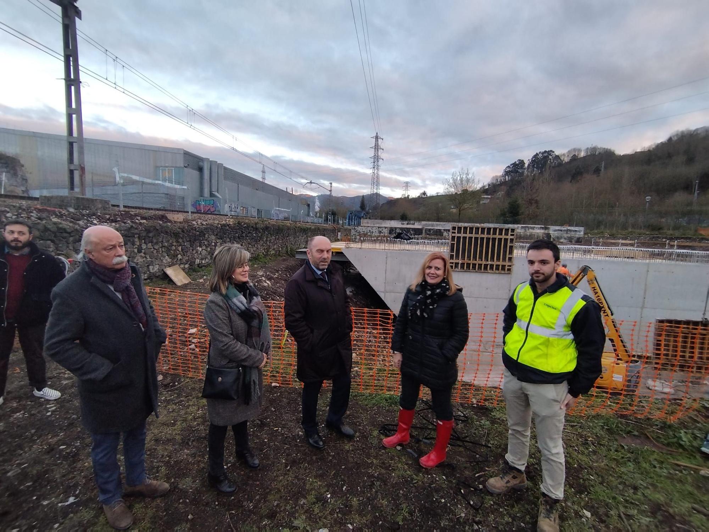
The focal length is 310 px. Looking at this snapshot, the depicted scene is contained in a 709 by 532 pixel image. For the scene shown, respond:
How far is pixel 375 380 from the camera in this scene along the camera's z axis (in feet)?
13.0

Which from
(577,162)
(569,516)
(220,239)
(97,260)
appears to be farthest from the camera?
(577,162)

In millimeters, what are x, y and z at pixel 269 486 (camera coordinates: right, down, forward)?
(-602, 1571, 2189)

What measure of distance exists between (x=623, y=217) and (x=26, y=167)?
56094mm

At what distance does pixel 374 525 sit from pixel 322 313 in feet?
4.64

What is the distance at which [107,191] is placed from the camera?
2247 cm

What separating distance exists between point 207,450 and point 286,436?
2.10 feet

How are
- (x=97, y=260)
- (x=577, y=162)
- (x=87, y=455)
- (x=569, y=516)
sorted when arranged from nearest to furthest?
(x=97, y=260) → (x=569, y=516) → (x=87, y=455) → (x=577, y=162)

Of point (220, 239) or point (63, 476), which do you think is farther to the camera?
point (220, 239)

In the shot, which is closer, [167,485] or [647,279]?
[167,485]

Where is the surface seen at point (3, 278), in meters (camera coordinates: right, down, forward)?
(-3.32, 0.12, 2.91)

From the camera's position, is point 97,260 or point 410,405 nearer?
point 97,260

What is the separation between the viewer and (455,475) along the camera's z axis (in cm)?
237

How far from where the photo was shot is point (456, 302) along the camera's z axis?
2303 mm

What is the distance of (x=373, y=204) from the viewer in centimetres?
6844

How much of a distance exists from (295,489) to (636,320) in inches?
666

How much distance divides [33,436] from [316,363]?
101 inches

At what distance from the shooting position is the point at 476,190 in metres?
31.3

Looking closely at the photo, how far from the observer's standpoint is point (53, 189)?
22312 millimetres

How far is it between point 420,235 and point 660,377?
18.1 meters

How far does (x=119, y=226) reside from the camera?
25.6ft

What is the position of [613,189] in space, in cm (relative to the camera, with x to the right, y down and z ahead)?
(3627, -1070, 4306)

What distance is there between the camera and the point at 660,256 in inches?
540
